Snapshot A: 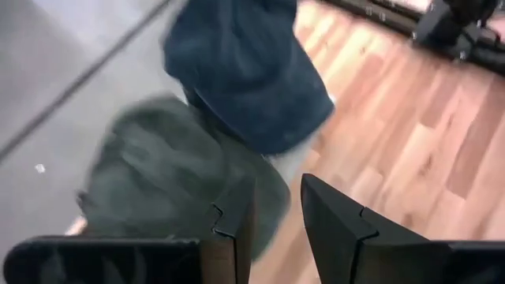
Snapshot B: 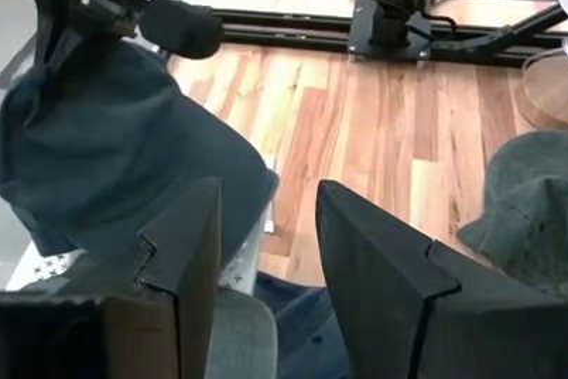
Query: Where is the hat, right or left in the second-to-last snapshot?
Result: Left.
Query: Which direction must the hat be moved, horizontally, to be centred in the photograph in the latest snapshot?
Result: Right.
